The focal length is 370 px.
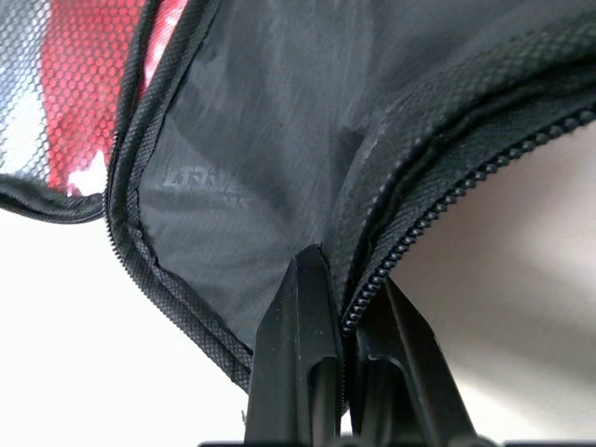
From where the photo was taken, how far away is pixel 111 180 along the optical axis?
13.2cm

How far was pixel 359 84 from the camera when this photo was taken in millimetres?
95

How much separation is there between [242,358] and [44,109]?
131mm

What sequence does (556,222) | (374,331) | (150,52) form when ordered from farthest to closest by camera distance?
(150,52) > (556,222) > (374,331)

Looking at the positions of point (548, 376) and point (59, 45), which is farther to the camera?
point (59, 45)

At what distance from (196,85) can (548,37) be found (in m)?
0.098

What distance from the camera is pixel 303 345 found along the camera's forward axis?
0.197 feet

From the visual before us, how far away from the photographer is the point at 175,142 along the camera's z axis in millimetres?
124

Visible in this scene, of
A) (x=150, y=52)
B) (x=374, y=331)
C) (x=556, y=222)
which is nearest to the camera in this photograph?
(x=374, y=331)

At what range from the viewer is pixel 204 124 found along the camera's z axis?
12.0 cm

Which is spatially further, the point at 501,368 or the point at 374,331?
the point at 501,368

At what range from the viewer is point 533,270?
0.313 feet

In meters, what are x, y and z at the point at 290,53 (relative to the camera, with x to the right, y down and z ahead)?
(-0.001, -0.050, 0.108)

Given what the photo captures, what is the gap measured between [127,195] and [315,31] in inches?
3.29

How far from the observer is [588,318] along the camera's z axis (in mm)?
93

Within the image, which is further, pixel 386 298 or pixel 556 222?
pixel 556 222

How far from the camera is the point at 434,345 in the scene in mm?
62

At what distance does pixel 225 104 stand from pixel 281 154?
0.026m

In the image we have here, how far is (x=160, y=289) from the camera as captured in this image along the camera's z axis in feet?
0.385

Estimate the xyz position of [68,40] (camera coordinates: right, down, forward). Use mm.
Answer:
(-88, -71, 141)

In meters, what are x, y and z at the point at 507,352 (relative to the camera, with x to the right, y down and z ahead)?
(0.058, 0.035, 0.099)

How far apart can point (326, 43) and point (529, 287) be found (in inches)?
3.40

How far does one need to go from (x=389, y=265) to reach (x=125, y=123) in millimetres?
113
